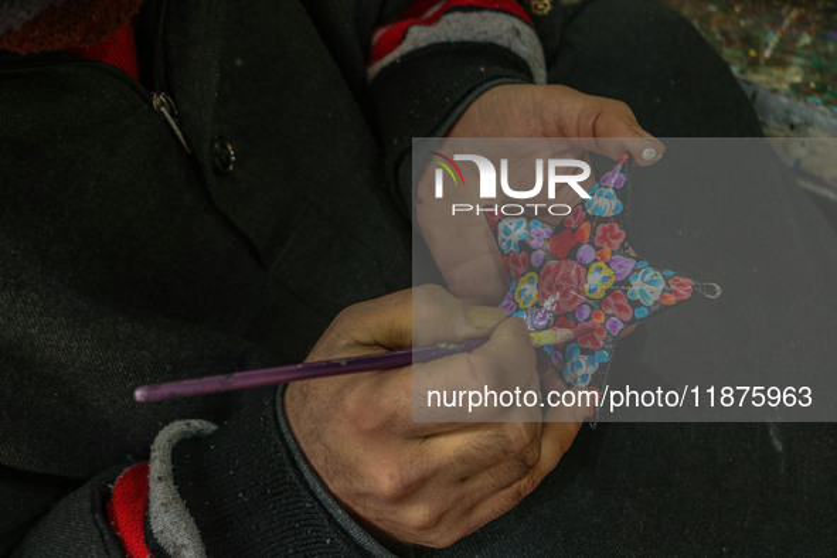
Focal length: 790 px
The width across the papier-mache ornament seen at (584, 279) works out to 3 inches.
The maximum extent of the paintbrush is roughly 6 inches.
